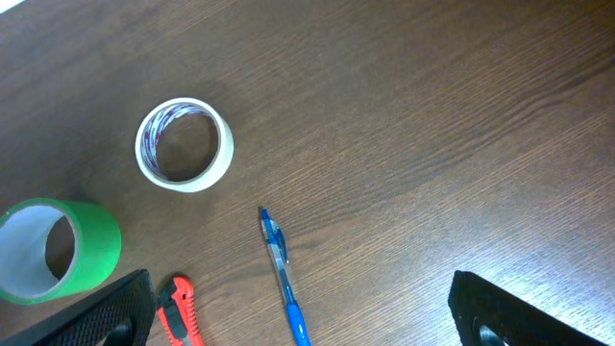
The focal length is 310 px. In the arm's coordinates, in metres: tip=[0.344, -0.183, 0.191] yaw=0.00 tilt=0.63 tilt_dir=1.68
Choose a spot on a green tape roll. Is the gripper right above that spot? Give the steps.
Green tape roll: pixel (31, 286)
Where the gripper would land: (321, 251)
Offset right in the picture ≈ -0.261 m
Offset up in the picture ≈ -0.033 m
Picture right, in the arm's axes = (cos(yaw), sin(yaw)) = (cos(0.00), sin(0.00)) = (1.000, 0.000)
Picture up, in the arm's axes = (-sin(yaw), cos(yaw)) = (0.000, 1.000)
Move = offset right × picture right + offset up × picture up = -0.261 × (1.000, 0.000) + (-0.033) × (0.000, 1.000) = (-0.261, -0.033) m
Target = tip + move = (0.344, -0.183) + (-0.261, -0.033) = (0.083, -0.216) m
Length of the move = √((-0.261)² + (-0.033)²) = 0.263 m
Lined up (within 0.02 m)? 0.263 ≥ 0.02, so no
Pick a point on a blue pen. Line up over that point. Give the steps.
Blue pen: pixel (274, 236)
Where the gripper would land: (321, 251)
Offset right in the picture ≈ -0.044 m
Offset up in the picture ≈ 0.013 m
Picture right, in the arm's axes = (cos(yaw), sin(yaw)) = (cos(0.00), sin(0.00)) = (1.000, 0.000)
Picture up, in the arm's axes = (-sin(yaw), cos(yaw)) = (0.000, 1.000)
Move = offset right × picture right + offset up × picture up = -0.044 × (1.000, 0.000) + 0.013 × (0.000, 1.000) = (-0.044, 0.013) m
Target = tip + move = (0.344, -0.183) + (-0.044, 0.013) = (0.300, -0.170) m
Length of the move = √((-0.044)² + 0.013²) = 0.046 m
Lined up before moving (within 0.02 m)? 0.046 ≥ 0.02, so no
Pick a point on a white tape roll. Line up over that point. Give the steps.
White tape roll: pixel (183, 106)
Where the gripper would land: (321, 251)
Offset right in the picture ≈ -0.138 m
Offset up in the picture ≈ 0.140 m
Picture right, in the arm's axes = (cos(yaw), sin(yaw)) = (cos(0.00), sin(0.00)) = (1.000, 0.000)
Picture up, in the arm's axes = (-sin(yaw), cos(yaw)) = (0.000, 1.000)
Move = offset right × picture right + offset up × picture up = -0.138 × (1.000, 0.000) + 0.140 × (0.000, 1.000) = (-0.138, 0.140) m
Target = tip + move = (0.344, -0.183) + (-0.138, 0.140) = (0.206, -0.043) m
Length of the move = √((-0.138)² + 0.140²) = 0.197 m
Lined up before moving (within 0.02 m)? 0.197 ≥ 0.02, so no
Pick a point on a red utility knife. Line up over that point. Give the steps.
Red utility knife: pixel (176, 297)
Where the gripper would land: (321, 251)
Offset right in the picture ≈ -0.134 m
Offset up in the picture ≈ -0.043 m
Picture right, in the arm's axes = (cos(yaw), sin(yaw)) = (cos(0.00), sin(0.00)) = (1.000, 0.000)
Picture up, in the arm's axes = (-sin(yaw), cos(yaw)) = (0.000, 1.000)
Move = offset right × picture right + offset up × picture up = -0.134 × (1.000, 0.000) + (-0.043) × (0.000, 1.000) = (-0.134, -0.043) m
Target = tip + move = (0.344, -0.183) + (-0.134, -0.043) = (0.210, -0.226) m
Length of the move = √((-0.134)² + (-0.043)²) = 0.141 m
Lined up before moving (within 0.02 m)? 0.141 ≥ 0.02, so no
